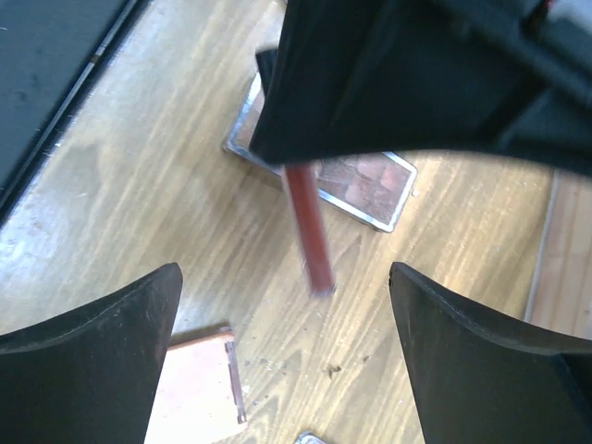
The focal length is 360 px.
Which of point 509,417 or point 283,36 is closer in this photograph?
point 509,417

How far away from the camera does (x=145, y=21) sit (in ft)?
0.631

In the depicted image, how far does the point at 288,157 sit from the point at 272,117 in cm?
1.5

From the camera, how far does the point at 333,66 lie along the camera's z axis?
0.103 m

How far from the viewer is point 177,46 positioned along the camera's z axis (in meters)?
0.199

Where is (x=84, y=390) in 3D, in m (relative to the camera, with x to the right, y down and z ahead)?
(-0.049, 0.038, 0.082)

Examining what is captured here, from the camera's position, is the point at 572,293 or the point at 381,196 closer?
the point at 381,196

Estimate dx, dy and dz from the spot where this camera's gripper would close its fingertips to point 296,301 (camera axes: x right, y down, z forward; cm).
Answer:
(0.5, 3.2, 9.6)

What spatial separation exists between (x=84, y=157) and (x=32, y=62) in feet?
0.163

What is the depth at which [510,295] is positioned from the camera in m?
0.328

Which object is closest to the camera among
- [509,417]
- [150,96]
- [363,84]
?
[509,417]

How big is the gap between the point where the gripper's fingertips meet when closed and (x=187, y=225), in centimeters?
8.8

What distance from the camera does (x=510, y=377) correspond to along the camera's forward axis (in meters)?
0.064

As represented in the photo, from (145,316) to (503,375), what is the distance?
99 millimetres

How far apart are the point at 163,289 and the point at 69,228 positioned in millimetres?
95

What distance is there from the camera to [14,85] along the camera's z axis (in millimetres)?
174

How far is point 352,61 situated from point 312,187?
54mm

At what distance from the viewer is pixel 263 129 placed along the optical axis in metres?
0.129

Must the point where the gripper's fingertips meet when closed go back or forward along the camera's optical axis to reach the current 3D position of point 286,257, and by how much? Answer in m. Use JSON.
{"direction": "forward", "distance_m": 0.089}

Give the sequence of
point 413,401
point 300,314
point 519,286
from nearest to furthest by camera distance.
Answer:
point 300,314
point 413,401
point 519,286

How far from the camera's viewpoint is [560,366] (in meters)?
0.052

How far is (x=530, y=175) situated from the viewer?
12.63 inches

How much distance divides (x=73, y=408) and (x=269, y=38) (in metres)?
0.210

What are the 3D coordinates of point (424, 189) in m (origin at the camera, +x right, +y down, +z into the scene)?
(0.096, -0.026, 0.276)

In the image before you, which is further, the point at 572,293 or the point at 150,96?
the point at 572,293

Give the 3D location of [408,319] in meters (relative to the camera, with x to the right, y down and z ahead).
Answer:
(0.037, 0.033, 0.123)

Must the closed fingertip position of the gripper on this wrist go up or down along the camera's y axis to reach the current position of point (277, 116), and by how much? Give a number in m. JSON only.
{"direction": "up", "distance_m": 0.056}
